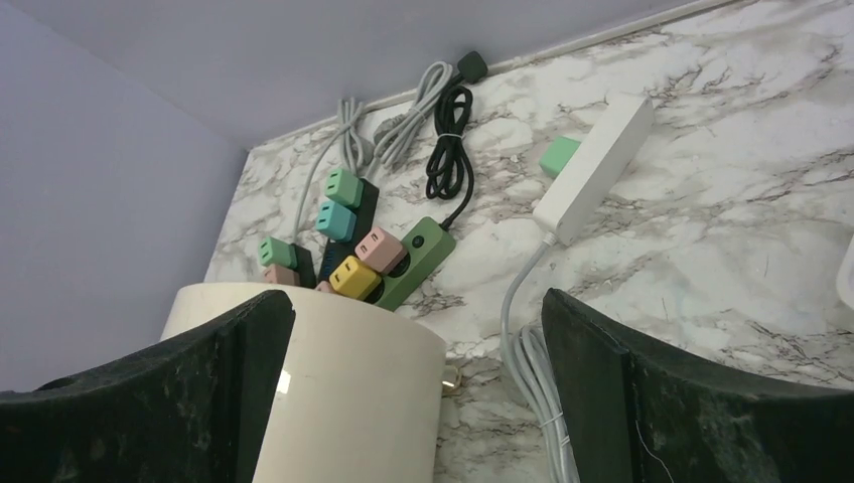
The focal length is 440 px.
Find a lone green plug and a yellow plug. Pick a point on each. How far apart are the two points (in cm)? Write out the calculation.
Lone green plug: pixel (559, 156), depth ~ 46.6 cm
Yellow plug: pixel (354, 277), depth ~ 48.9 cm
Gap in the image plane ~ 25.7 cm
Depth gap = 48.9 - 46.6 = 2.3 cm
Distance = sqrt(gap in the image plane**2 + depth gap**2) = sqrt(25.7**2 + 2.3**2) = 25.8 cm
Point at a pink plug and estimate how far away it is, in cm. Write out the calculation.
Location: (380, 249)
Opposite edges: (364, 236), (396, 264)
Span in the image = sqrt((396 - 364)**2 + (264 - 236)**2) = 43 px
Physical span ~ 4.8 cm
Distance = focal length * physical span / span in the image = 440 * 4.8 / 43 = 49.1 cm
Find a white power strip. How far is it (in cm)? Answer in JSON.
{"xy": [594, 166], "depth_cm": 41.3}
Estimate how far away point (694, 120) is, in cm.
43.0
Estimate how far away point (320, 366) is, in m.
0.281
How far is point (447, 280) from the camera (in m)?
0.512
